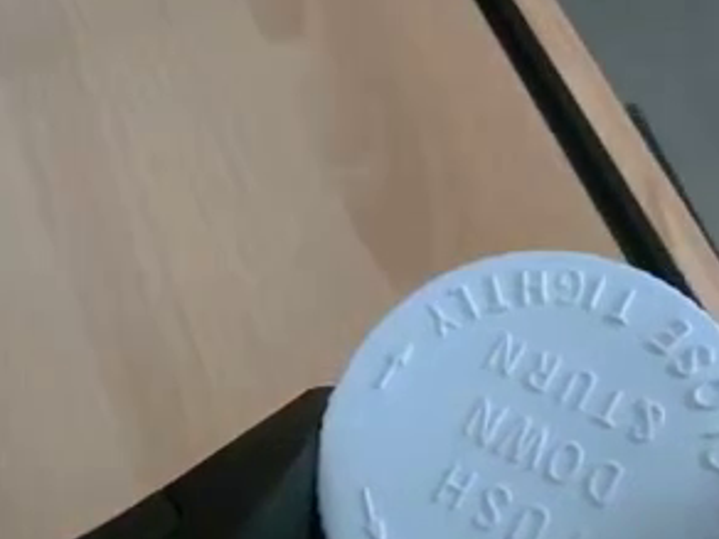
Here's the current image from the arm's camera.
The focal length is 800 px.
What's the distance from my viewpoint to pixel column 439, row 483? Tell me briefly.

The estimated depth of pixel column 439, row 483 from the camera is 0.084 metres.

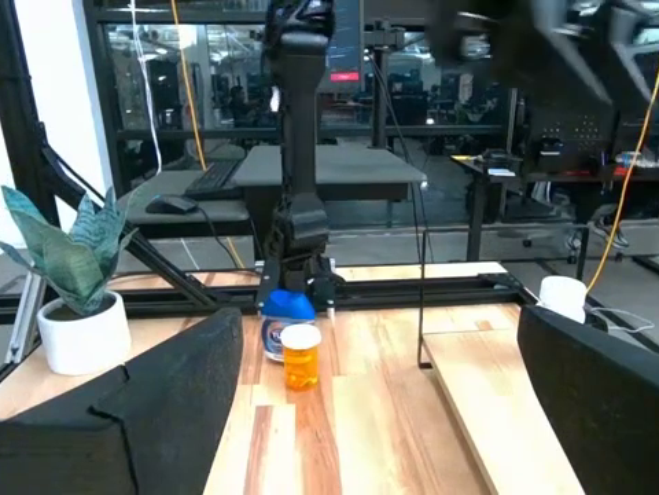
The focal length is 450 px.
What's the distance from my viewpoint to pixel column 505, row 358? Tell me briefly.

The estimated depth of pixel column 505, row 358 from the camera is 0.494 metres.

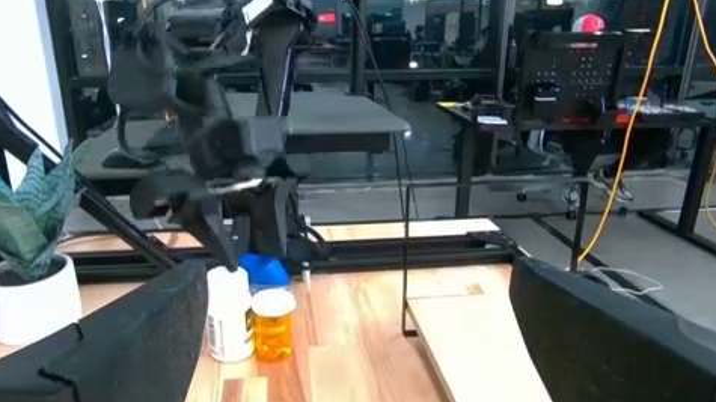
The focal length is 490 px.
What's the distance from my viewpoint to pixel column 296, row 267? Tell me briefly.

The estimated depth of pixel column 296, row 267 from the camera is 0.698 metres.

